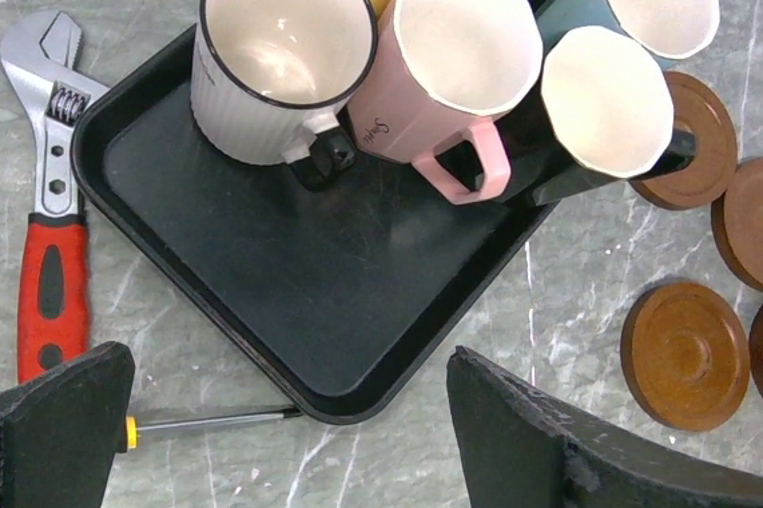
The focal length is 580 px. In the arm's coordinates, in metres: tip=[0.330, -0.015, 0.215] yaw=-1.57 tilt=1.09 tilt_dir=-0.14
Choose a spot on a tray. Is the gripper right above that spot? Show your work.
Tray: pixel (337, 277)
Going straight down, the gripper lands at: (210, 377)
Offset right in the image ≈ 0.077 m
Offset up in the image ≈ 0.064 m
Image right, in the arm's axes = (cos(yaw), sin(yaw)) = (cos(-1.57), sin(-1.57)) = (0.001, -1.000)
Image up, in the arm's axes = (-sin(yaw), cos(yaw)) = (1.000, 0.001)
Move = offset right * image right + offset up * image up = 0.077 * (0.001, -1.000) + 0.064 * (1.000, 0.001) = (0.064, -0.077) m
Goal = tip + move = (0.330, -0.015) + (0.064, -0.077) = (0.394, -0.092) m
Length of the move = sqrt(0.064^2 + (-0.077)^2) = 0.100 m
Lined up (within 0.02 m)? 0.100 >= 0.02, so no
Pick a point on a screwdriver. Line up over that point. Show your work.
Screwdriver: pixel (203, 424)
Going straight down, the gripper lands at: (210, 377)
Offset right in the image ≈ -0.003 m
Offset up in the image ≈ -0.027 m
Image right, in the arm's axes = (cos(yaw), sin(yaw)) = (cos(-1.57), sin(-1.57)) = (0.001, -1.000)
Image up, in the arm's axes = (-sin(yaw), cos(yaw)) = (1.000, 0.001)
Move = offset right * image right + offset up * image up = -0.003 * (0.001, -1.000) + (-0.027) * (1.000, 0.001) = (-0.027, 0.003) m
Goal = tip + move = (0.330, -0.015) + (-0.027, 0.003) = (0.303, -0.012) m
Length of the move = sqrt((-0.027)^2 + 0.003^2) = 0.027 m
Lined up before the move (within 0.02 m)? 0.027 >= 0.02, so no
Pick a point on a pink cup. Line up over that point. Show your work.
Pink cup: pixel (459, 59)
Going straight down, the gripper lands at: (210, 377)
Offset right in the image ≈ 0.111 m
Offset up in the image ≈ 0.163 m
Image right, in the arm's axes = (cos(yaw), sin(yaw)) = (cos(-1.57), sin(-1.57)) = (0.001, -1.000)
Image up, in the arm's axes = (-sin(yaw), cos(yaw)) = (1.000, 0.001)
Move = offset right * image right + offset up * image up = 0.111 * (0.001, -1.000) + 0.163 * (1.000, 0.001) = (0.163, -0.111) m
Goal = tip + move = (0.330, -0.015) + (0.163, -0.111) = (0.493, -0.126) m
Length of the move = sqrt(0.163^2 + (-0.111)^2) = 0.197 m
Lined up before the move (within 0.02 m)? 0.197 >= 0.02, so no
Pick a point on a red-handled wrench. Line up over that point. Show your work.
Red-handled wrench: pixel (58, 92)
Going straight down, the gripper lands at: (210, 377)
Offset right in the image ≈ -0.095 m
Offset up in the image ≈ 0.157 m
Image right, in the arm's axes = (cos(yaw), sin(yaw)) = (cos(-1.57), sin(-1.57)) = (0.001, -1.000)
Image up, in the arm's axes = (-sin(yaw), cos(yaw)) = (1.000, 0.001)
Move = offset right * image right + offset up * image up = -0.095 * (0.001, -1.000) + 0.157 * (1.000, 0.001) = (0.157, 0.095) m
Goal = tip + move = (0.330, -0.015) + (0.157, 0.095) = (0.487, 0.080) m
Length of the move = sqrt(0.157^2 + 0.095^2) = 0.184 m
Lined up before the move (within 0.02 m)? 0.184 >= 0.02, so no
